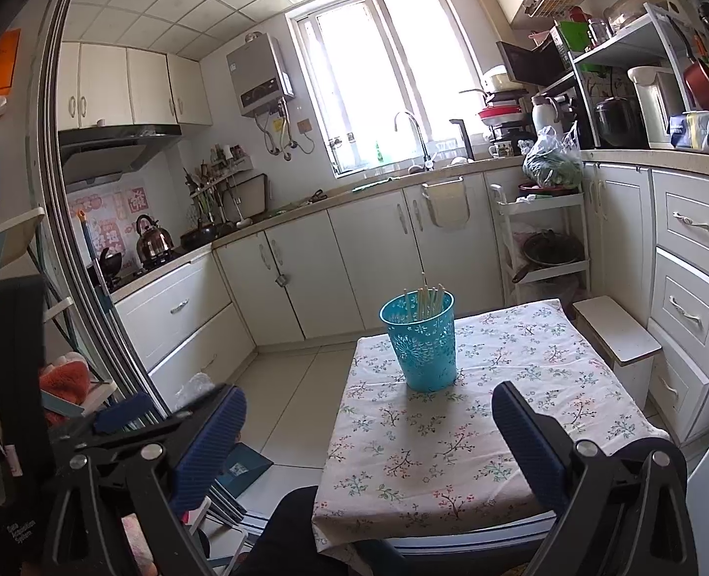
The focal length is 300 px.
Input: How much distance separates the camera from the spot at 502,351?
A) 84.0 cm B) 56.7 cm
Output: B)
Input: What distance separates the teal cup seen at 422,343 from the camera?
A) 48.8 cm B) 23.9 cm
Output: A)
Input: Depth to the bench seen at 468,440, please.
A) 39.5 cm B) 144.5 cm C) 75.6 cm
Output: A)
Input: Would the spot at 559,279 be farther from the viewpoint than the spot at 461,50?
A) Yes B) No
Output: B)
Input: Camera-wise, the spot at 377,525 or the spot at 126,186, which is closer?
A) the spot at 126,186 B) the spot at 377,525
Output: B)
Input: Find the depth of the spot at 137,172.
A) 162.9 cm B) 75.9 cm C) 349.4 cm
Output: A)
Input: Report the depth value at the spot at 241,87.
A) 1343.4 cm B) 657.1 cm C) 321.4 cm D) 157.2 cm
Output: D)
